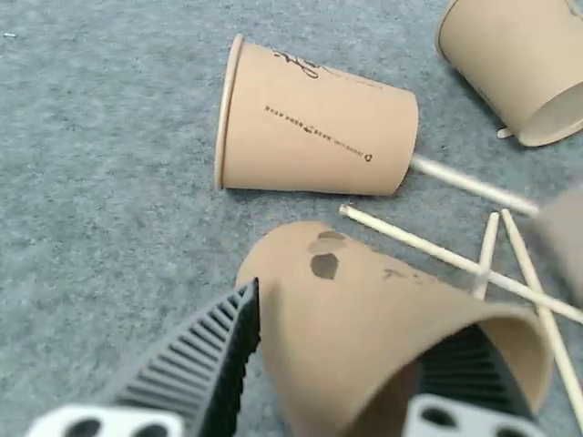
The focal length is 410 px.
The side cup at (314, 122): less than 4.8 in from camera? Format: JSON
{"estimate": false}
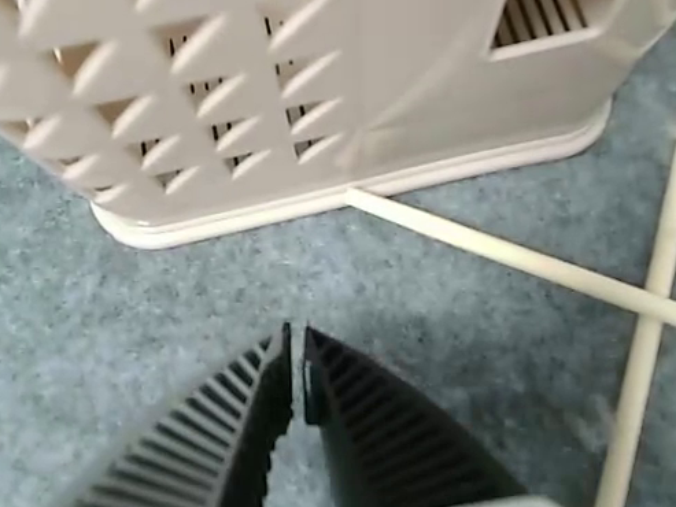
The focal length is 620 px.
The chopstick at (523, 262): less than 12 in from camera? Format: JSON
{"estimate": true}
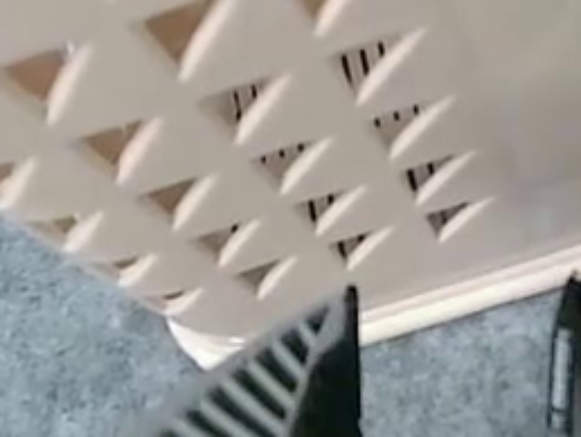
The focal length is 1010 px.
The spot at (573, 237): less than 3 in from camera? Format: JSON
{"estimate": false}
